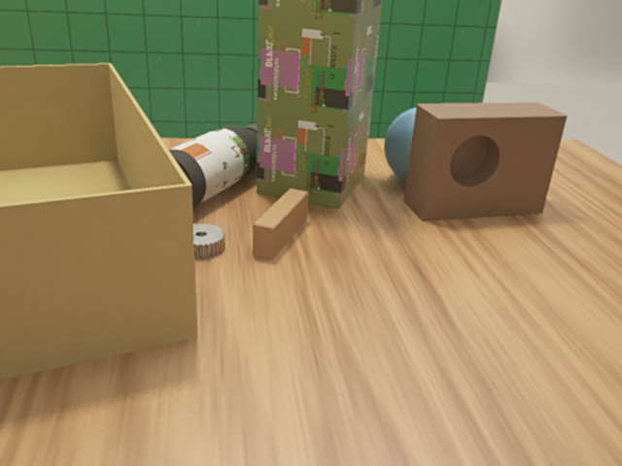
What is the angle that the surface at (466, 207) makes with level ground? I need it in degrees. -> 90°.
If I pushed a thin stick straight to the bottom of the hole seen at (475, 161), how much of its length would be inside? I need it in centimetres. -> 2.0 cm.
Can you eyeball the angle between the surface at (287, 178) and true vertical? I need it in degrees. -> 0°.
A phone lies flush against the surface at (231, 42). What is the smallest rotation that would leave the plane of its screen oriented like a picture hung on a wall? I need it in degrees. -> 0°.
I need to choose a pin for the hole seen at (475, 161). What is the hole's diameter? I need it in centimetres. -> 4.1 cm.
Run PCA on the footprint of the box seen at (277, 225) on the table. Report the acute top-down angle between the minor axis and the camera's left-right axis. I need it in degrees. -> 18°.
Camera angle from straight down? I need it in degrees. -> 63°.
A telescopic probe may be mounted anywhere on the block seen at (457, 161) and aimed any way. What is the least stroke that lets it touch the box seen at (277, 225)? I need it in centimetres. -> 8.8 cm.
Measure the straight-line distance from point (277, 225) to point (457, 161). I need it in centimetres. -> 16.4 cm.
